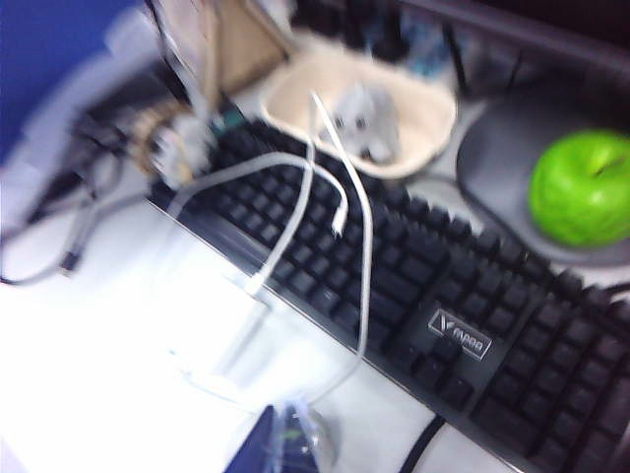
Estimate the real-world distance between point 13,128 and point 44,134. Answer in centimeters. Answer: 8.5
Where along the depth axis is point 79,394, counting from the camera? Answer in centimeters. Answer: 37.6
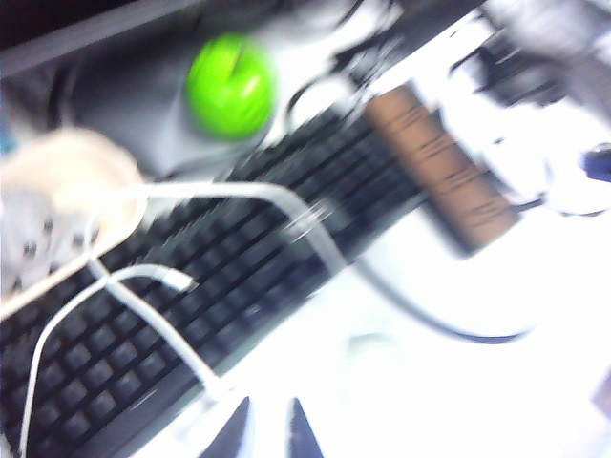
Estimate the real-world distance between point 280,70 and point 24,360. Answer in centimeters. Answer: 37.1
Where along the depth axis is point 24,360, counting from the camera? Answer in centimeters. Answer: 29.5
